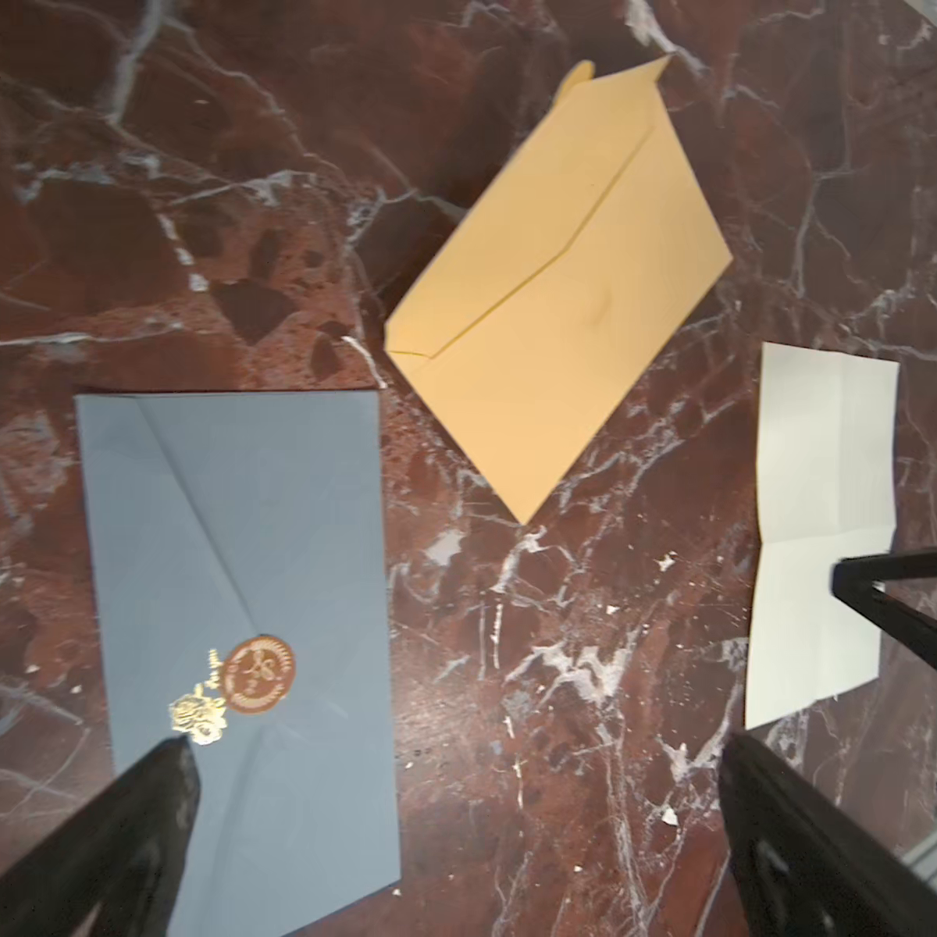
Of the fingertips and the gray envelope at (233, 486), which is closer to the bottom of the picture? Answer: the fingertips
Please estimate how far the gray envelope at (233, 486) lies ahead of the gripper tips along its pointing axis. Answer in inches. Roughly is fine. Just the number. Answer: 5
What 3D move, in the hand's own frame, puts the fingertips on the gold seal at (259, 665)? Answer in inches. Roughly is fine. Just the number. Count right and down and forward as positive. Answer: (-3, 3, 4)
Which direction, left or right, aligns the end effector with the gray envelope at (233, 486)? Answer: left
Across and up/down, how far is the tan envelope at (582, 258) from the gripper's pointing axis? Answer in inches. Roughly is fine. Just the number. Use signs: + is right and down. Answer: (3, -2)
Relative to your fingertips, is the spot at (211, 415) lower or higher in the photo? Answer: higher
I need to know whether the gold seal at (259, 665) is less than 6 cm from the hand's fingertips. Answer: nope
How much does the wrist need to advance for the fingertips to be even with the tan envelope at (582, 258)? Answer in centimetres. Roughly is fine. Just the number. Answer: 24
